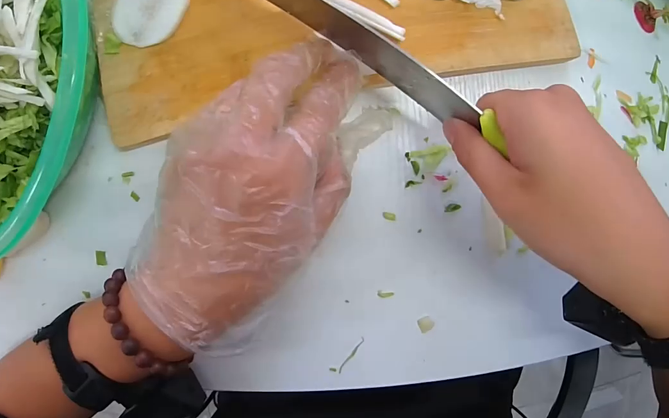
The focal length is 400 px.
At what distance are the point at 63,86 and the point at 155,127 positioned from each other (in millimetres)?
68

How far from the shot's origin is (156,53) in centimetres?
20.9

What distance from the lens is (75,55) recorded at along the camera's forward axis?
0.151 metres

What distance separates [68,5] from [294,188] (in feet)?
0.498

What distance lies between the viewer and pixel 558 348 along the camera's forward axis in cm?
25.6

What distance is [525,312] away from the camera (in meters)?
0.252

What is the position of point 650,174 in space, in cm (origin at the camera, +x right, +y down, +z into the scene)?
(26.2, -2.9, 24.5)

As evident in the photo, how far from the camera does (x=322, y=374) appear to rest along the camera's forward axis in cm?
25.4

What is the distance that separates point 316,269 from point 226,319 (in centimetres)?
8.2

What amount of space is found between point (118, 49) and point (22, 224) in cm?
12.3

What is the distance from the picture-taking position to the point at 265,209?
0.161 metres

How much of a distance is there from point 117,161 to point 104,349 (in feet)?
0.402

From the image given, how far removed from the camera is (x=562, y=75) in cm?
23.6

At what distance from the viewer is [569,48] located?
8.46 inches

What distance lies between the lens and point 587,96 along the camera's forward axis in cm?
23.6

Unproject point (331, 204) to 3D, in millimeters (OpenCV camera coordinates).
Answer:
(-2, -2, 200)

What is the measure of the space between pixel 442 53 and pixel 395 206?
97 mm

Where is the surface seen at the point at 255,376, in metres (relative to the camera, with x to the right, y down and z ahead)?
(-0.053, 0.117, 0.252)
